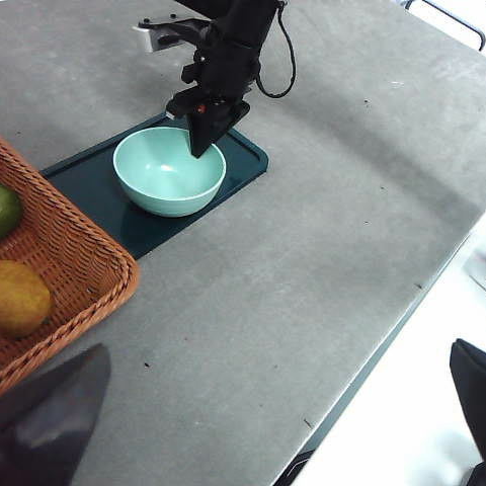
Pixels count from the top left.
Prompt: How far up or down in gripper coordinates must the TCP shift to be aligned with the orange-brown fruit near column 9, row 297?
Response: 10.6 cm down.

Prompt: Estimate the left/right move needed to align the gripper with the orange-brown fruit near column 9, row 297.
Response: 22.9 cm left.

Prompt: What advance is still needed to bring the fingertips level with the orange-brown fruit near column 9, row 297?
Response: 24.1 cm.

